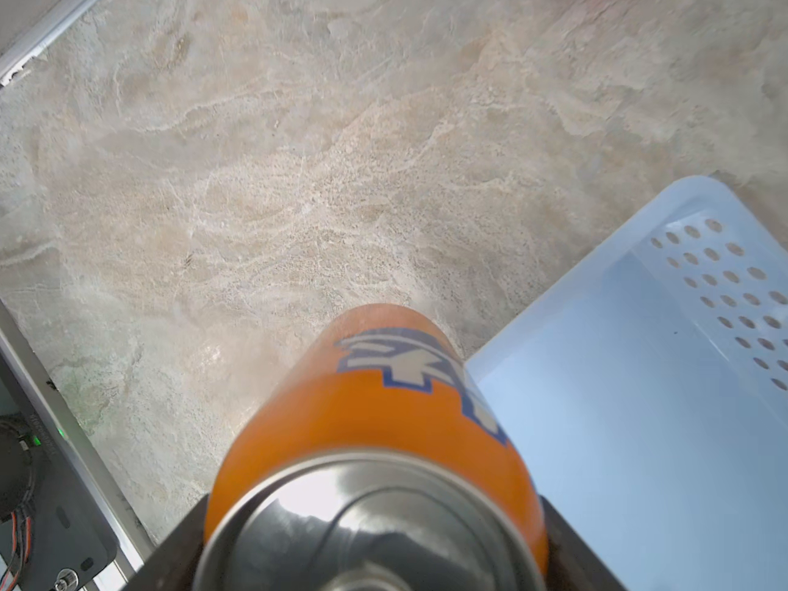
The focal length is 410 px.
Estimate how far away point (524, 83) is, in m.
0.294
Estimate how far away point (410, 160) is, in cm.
30.0
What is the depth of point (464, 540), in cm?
6.2
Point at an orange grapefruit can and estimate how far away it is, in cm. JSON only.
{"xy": [377, 505], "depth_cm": 6.3}
